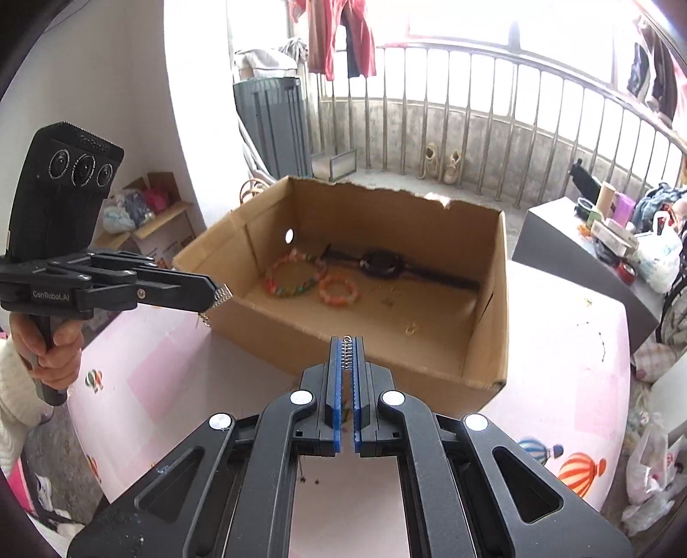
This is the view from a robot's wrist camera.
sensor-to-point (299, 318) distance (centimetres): 29.6
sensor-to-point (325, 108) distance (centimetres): 177.6
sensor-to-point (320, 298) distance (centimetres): 31.7
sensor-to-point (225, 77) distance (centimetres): 72.1
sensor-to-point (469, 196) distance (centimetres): 155.8
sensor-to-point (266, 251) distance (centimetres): 34.7
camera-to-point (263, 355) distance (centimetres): 24.4
